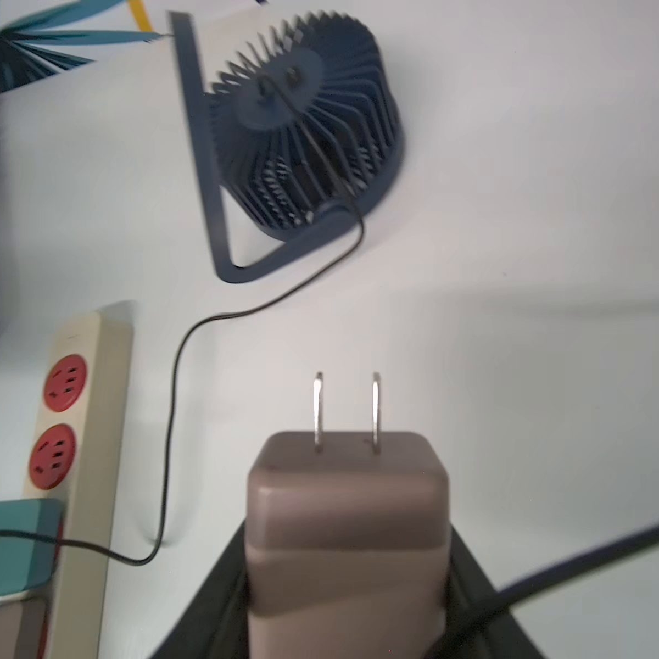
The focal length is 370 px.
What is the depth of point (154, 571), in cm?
21.7
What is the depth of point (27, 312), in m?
0.340
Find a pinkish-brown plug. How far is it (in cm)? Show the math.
Pixel: (346, 513)
Endpoints: (245, 543), (449, 543)
Apparent span = 449 − 245 = 204 px
Physical span ≈ 4.0 cm
Distance = focal length × physical span ÷ apparent span = 370 × 4.0 ÷ 204 = 7.3 cm
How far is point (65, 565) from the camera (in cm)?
20.7
